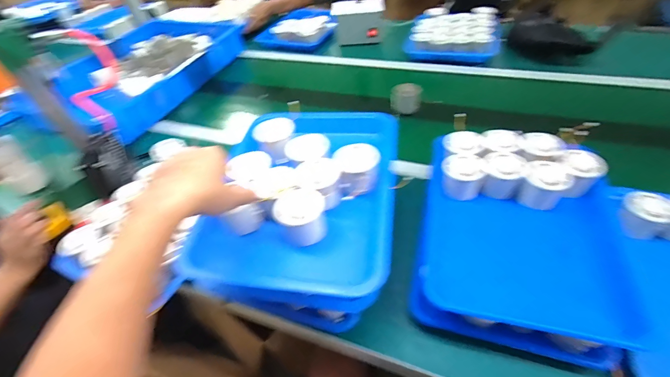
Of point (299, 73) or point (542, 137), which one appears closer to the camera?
point (542, 137)

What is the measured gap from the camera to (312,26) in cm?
111.9

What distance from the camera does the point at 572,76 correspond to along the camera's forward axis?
911 millimetres

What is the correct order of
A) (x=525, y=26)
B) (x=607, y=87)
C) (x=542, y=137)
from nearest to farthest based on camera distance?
(x=542, y=137)
(x=607, y=87)
(x=525, y=26)

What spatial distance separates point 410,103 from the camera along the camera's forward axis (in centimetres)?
79.6

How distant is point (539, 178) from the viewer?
18.53 inches

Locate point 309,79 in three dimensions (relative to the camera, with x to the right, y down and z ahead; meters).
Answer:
(-0.092, -0.396, 1.158)

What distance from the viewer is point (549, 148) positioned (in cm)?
50.4

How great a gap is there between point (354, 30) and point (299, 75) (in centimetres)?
24.6

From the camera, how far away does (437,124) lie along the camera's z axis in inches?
32.23

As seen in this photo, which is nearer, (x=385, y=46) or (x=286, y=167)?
(x=286, y=167)

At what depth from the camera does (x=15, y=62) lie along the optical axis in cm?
57.6

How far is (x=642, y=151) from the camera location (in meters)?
0.797

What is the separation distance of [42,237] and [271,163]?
473 mm

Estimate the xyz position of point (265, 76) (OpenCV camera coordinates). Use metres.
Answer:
(-0.260, -0.418, 1.182)

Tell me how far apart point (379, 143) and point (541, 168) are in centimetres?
25.5

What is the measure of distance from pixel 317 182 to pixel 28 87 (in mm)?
613

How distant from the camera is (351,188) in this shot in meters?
0.448

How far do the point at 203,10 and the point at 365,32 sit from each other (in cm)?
77.9

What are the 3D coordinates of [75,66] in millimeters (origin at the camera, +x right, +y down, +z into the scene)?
(-786, -370, 962)

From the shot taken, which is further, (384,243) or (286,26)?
(286,26)

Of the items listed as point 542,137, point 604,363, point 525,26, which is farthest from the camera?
point 525,26

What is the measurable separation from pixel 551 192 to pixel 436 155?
18.5 centimetres
